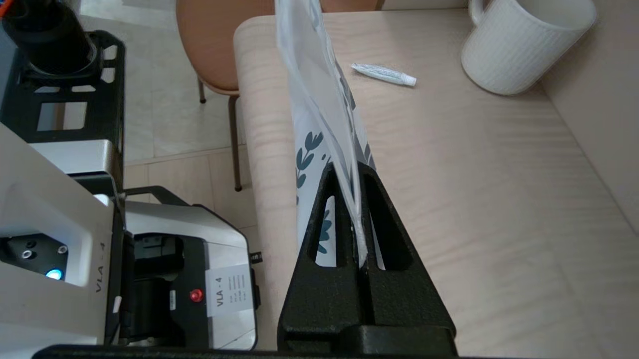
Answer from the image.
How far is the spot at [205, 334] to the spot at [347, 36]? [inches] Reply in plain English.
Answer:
My estimate is 25.9 inches.
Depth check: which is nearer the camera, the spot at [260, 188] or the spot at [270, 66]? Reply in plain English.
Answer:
Looks like the spot at [260, 188].
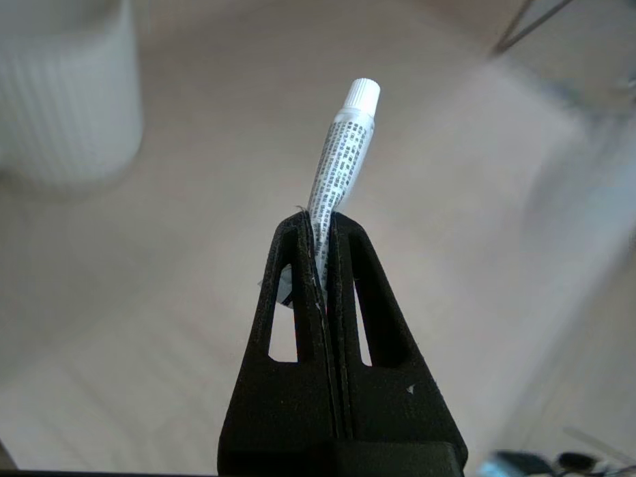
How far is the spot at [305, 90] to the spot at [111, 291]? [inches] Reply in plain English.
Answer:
My estimate is 8.3 inches.
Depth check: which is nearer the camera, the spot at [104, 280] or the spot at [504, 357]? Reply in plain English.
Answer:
Looks like the spot at [104, 280].
